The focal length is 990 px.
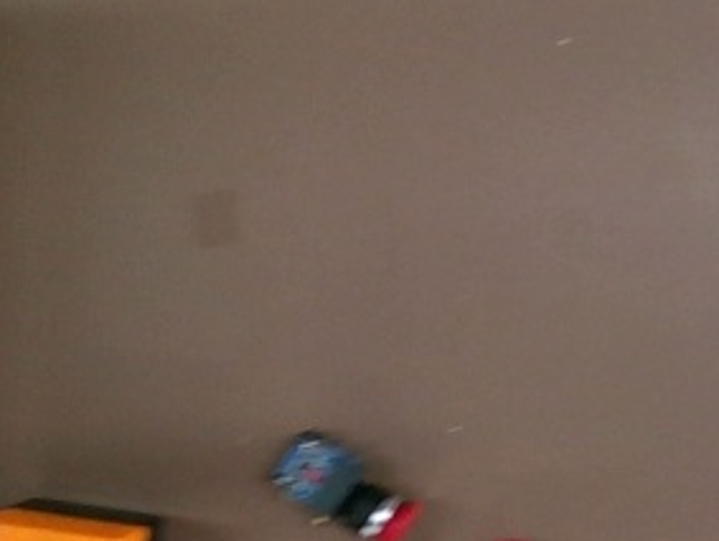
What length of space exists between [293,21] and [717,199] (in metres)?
0.26

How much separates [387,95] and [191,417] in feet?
0.70

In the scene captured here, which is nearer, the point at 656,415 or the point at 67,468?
the point at 656,415

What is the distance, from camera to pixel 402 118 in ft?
1.86

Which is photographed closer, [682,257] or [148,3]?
[682,257]

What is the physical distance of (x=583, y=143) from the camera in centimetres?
55.4

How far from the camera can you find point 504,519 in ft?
1.82

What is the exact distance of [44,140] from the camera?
592 millimetres

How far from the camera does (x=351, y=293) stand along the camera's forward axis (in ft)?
1.86

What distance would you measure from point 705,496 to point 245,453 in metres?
0.27

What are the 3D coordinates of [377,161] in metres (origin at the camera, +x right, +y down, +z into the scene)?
(0.012, -0.060, 0.568)

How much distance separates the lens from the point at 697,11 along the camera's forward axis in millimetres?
548

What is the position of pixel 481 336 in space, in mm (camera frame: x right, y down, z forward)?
(70, 37, 559)

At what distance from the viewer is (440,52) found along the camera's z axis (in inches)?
22.26

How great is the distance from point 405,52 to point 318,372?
18.4cm

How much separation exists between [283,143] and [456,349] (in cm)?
14.8

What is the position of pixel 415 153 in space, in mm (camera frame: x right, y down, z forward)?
(33, -64, 566)

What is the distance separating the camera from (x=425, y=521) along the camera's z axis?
1.837 ft

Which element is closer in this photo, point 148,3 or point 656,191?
point 656,191

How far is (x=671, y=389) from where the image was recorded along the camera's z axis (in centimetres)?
54.5

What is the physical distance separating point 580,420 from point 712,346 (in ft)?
0.29
